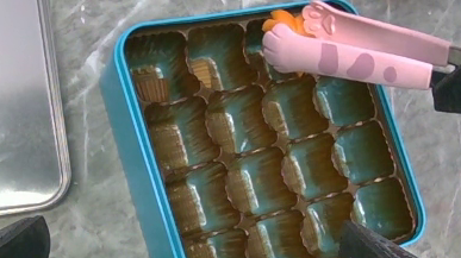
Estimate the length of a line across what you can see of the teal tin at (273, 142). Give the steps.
Physical span ≈ 19.3 cm
Opposite edges: (130, 188), (390, 106)
Span in the image = √((390 - 130)² + (188 - 106)²) = 273 px
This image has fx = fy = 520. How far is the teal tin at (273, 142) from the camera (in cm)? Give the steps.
Distance from the camera = focal length × physical span / span in the image = 520 × 19.3 / 273 = 36.8 cm
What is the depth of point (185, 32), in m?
0.322
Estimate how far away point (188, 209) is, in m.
0.349
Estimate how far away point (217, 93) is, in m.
0.354
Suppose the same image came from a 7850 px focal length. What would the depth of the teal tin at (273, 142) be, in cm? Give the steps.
Distance from the camera = focal length × physical span / span in the image = 7850 × 19.3 / 273 = 555.0 cm
